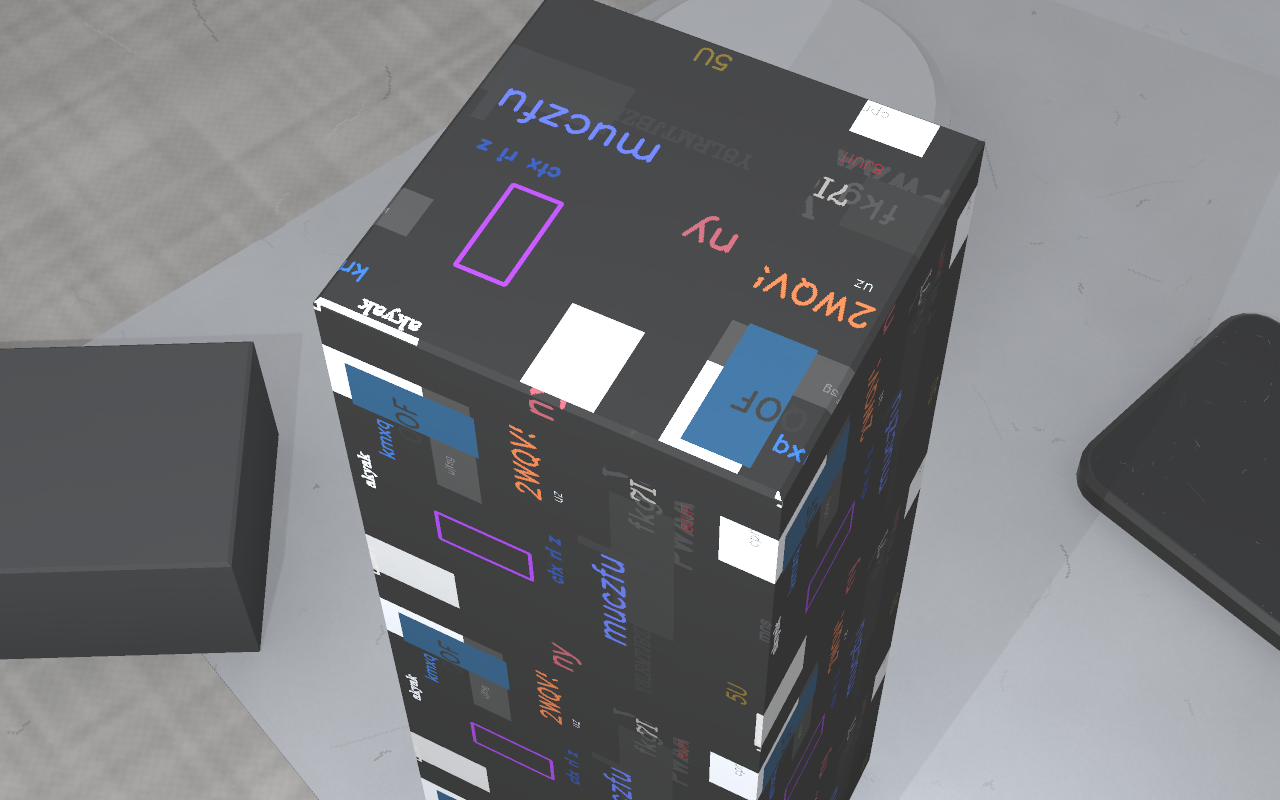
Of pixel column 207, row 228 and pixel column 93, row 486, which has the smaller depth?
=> Pixel column 93, row 486.
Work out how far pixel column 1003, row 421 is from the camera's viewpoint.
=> 49.0 cm.
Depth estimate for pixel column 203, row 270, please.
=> 52.0 cm.
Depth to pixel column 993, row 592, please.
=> 46.4 cm.
